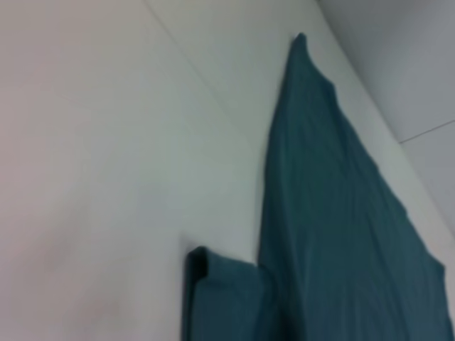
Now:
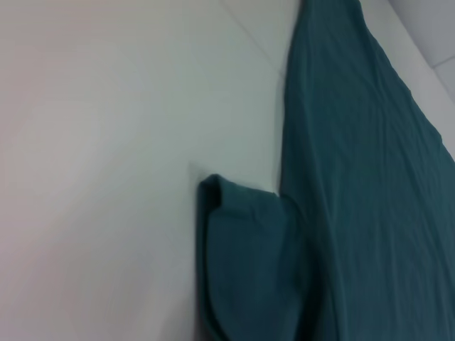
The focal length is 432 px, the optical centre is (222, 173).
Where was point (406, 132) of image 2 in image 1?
[373, 204]
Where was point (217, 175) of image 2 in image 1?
[204, 247]
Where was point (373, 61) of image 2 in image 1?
[345, 138]
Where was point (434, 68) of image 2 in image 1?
[401, 144]
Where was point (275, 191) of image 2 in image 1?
[254, 261]
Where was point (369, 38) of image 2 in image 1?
[341, 118]
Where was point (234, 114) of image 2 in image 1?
[220, 190]
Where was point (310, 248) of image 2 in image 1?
[283, 316]
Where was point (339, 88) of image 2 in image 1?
[313, 164]
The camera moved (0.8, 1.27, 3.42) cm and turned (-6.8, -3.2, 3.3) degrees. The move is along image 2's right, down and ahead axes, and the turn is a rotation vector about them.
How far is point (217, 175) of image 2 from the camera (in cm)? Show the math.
In image 1: (204, 247)
Lens distortion: small
With the camera's turn undone = (204, 247) rotated by (6.8, 3.2, -3.3) degrees = (231, 195)
Shift in y = 195 - 175 = 20 px
Pixels from centre = 195 - 173 = 22 px
Depth = (focal length × move down - pixels from centre × move ahead) / shift = (432 × 1.27 - 22 × 3.42) / 20 = (548.64 - 75.24) / 20 = 473.4 / 20 = 23.7 cm
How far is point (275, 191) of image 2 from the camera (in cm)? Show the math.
In image 1: (254, 261)
Lens distortion: small
With the camera's turn undone = (254, 261) rotated by (6.8, 3.2, -3.3) degrees = (281, 206)
Shift in y = 206 - 191 = 15 px
Pixels from centre = 206 - 173 = 33 px
Depth = (focal length × move down - pixels from centre × move ahead) / shift = (432 × 1.27 - 33 × 3.42) / 15 = (548.64 - 112.86) / 15 = 435.78 / 15 = 29.1 cm
